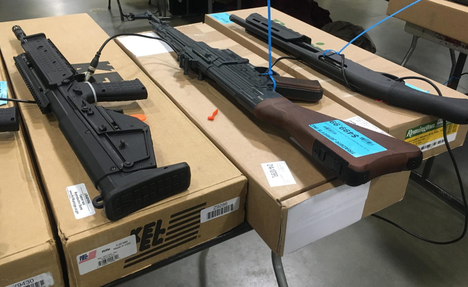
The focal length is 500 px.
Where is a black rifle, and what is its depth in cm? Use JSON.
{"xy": [290, 112], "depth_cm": 99.6}
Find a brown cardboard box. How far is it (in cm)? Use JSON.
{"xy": [264, 148], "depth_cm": 100.4}
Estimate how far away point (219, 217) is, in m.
0.934
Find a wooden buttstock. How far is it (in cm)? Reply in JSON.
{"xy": [337, 145], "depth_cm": 90.0}
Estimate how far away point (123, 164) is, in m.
0.849
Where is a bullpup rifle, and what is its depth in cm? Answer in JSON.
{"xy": [99, 129], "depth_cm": 92.5}
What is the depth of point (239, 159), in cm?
96.3
